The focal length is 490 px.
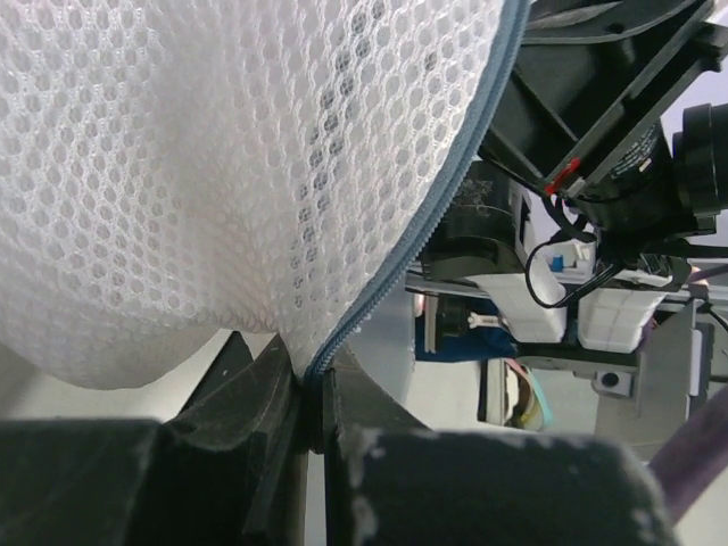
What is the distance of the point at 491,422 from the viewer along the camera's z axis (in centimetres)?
258.5

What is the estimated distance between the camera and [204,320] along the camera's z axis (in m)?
0.138

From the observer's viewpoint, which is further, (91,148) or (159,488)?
(91,148)

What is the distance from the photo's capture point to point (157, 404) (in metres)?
0.197

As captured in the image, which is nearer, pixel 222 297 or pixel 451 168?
pixel 451 168

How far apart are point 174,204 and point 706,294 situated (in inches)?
29.20

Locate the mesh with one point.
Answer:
(137, 171)

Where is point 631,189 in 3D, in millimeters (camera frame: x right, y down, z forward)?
(147, -46, 280)

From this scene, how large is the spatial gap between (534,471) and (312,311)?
75mm

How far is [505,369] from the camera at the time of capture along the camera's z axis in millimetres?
2697

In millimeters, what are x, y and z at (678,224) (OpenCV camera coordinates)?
(188, -29, 305)

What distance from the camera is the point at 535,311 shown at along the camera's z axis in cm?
48.7

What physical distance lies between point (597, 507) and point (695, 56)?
24.9 centimetres

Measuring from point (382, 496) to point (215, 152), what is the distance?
97 mm

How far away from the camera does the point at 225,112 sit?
0.344 ft

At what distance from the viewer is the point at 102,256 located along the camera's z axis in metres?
0.120

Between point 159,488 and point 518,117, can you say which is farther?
point 518,117

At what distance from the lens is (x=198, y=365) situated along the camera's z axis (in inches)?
8.82
